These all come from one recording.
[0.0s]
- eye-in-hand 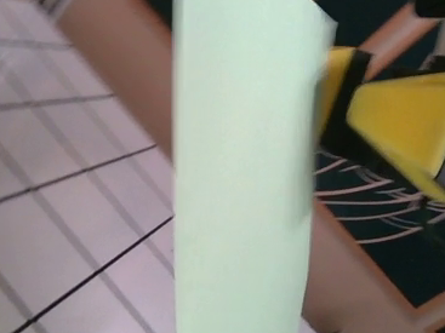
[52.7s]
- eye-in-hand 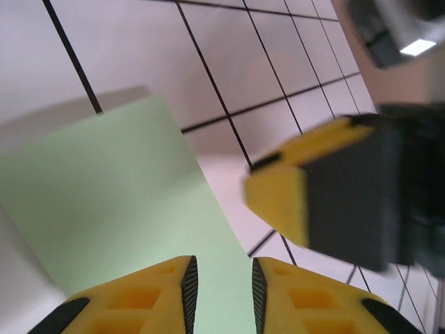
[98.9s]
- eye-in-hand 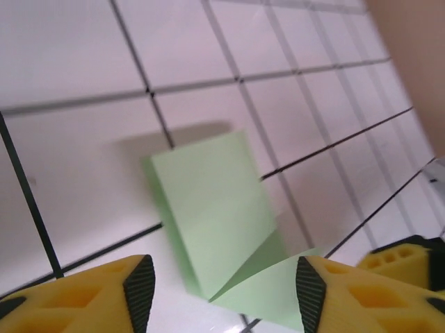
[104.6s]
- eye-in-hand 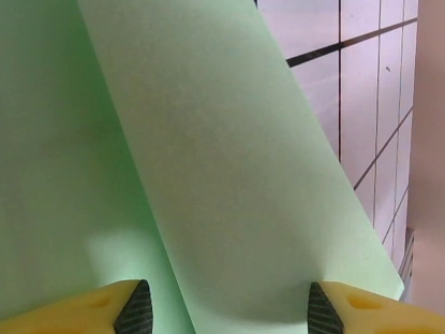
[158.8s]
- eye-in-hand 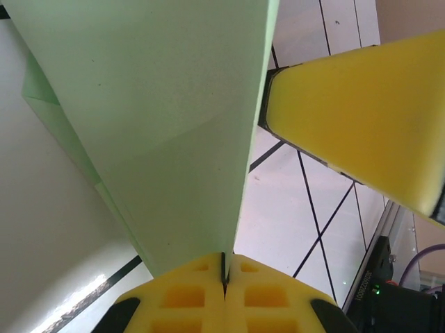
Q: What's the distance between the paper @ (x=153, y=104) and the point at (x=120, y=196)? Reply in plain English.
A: In the real scene, the paper @ (x=153, y=104) and the point at (x=120, y=196) are separated by 4 centimetres, point to point.
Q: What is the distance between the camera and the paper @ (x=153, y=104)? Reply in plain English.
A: The paper @ (x=153, y=104) is at a depth of 9 centimetres.
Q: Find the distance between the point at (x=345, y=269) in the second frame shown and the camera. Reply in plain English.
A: The point at (x=345, y=269) in the second frame shown has a depth from the camera of 28 centimetres.
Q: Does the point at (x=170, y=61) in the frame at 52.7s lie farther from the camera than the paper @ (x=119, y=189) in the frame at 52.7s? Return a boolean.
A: true
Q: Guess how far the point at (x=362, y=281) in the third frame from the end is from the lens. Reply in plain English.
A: Along the camera's viewing axis, the point at (x=362, y=281) in the third frame from the end is 7 centimetres out.
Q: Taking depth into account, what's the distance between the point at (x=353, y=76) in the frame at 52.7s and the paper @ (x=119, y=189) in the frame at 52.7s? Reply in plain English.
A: Between the point at (x=353, y=76) in the frame at 52.7s and the paper @ (x=119, y=189) in the frame at 52.7s, the distance is 45 centimetres.
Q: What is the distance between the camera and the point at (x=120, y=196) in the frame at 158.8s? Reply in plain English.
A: The point at (x=120, y=196) in the frame at 158.8s lies at roughly 11 centimetres from the camera.
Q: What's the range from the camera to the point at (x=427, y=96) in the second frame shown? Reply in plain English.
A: Seen from the camera, the point at (x=427, y=96) in the second frame shown lies at a depth of 52 centimetres.
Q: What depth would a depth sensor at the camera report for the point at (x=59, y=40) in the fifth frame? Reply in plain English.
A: The distance from the camera to the point at (x=59, y=40) in the fifth frame comes out to 9 centimetres.
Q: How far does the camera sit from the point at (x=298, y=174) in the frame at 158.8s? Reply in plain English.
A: The point at (x=298, y=174) in the frame at 158.8s is at a depth of 22 centimetres.
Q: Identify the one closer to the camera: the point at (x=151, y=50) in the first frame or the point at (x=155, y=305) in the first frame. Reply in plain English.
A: Comparing the point at (x=151, y=50) in the first frame and the point at (x=155, y=305) in the first frame, the smaller distance from the camera belongs to the point at (x=155, y=305) in the first frame.
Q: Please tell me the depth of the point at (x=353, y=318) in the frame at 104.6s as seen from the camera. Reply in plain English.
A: The distance from the camera to the point at (x=353, y=318) in the frame at 104.6s is 7 centimetres.
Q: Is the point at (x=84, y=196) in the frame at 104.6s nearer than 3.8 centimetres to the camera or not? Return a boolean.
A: false
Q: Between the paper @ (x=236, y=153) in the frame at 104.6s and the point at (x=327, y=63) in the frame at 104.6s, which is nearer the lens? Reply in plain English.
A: The nearer to the camera, of the point at (x=327, y=63) in the frame at 104.6s and the paper @ (x=236, y=153) in the frame at 104.6s, is the paper @ (x=236, y=153) in the frame at 104.6s.
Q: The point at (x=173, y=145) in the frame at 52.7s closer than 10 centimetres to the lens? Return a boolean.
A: false
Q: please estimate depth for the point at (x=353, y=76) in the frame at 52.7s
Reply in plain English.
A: The distance from the camera to the point at (x=353, y=76) in the frame at 52.7s is 46 centimetres.
